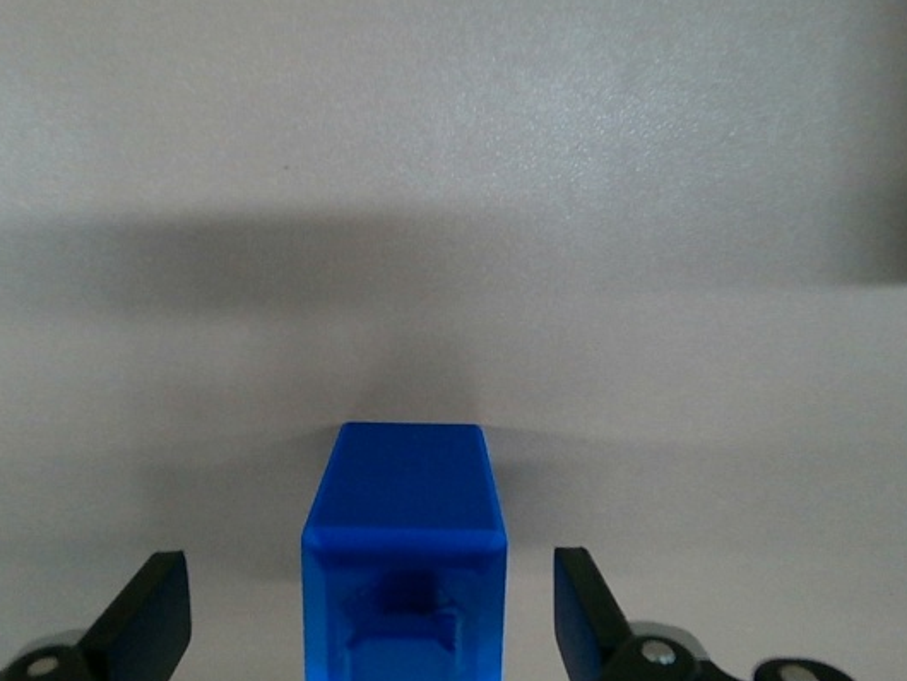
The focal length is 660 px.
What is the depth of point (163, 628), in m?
0.127
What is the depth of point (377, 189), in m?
0.193
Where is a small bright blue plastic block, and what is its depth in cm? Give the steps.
Location: (404, 531)
Endpoints: (303, 574), (503, 574)
Apparent size = 503 − 303 = 200 px
Physical size ≈ 4.4 cm
Distance from the camera = focal length × physical size ÷ apparent size = 660 × 4.4 ÷ 200 = 14.5 cm
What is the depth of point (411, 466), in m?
0.178
